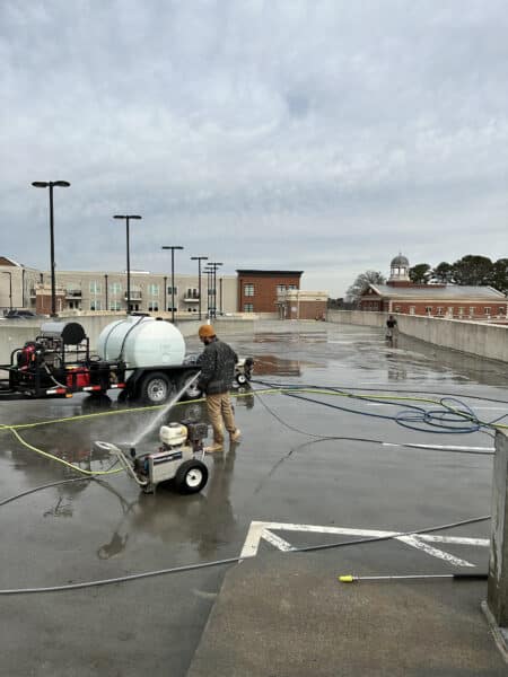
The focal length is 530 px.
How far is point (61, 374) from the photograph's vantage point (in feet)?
35.6

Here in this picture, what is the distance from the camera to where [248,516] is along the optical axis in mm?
5852

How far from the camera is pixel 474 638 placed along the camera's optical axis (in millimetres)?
3406

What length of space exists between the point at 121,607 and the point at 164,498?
236 centimetres

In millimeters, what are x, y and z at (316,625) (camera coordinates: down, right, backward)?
(1942, 424, -3559)

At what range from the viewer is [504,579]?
137 inches

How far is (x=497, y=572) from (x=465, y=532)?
6.60 feet

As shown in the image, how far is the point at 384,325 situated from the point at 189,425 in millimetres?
49530

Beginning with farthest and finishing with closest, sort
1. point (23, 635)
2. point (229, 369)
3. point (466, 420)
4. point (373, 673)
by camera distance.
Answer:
1. point (466, 420)
2. point (229, 369)
3. point (23, 635)
4. point (373, 673)

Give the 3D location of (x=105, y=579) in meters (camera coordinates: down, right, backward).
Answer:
(2.05, -1.26, -4.47)

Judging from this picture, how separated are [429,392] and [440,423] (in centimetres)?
408

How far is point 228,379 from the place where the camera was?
8367mm

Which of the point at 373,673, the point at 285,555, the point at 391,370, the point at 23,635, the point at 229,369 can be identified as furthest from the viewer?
the point at 391,370

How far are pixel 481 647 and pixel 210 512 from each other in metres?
3.28

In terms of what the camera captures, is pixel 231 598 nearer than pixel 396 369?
Yes

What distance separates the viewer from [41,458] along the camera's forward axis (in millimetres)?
8031

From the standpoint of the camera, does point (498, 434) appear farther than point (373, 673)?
Yes

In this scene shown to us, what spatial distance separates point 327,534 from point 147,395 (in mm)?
7489

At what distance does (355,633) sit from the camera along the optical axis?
3449 millimetres

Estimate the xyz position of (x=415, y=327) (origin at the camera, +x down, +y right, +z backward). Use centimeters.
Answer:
(-76, 1143, -3716)

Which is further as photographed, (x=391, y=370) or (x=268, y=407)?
(x=391, y=370)

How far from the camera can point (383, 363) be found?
71.2ft

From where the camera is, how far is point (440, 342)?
30.3 metres
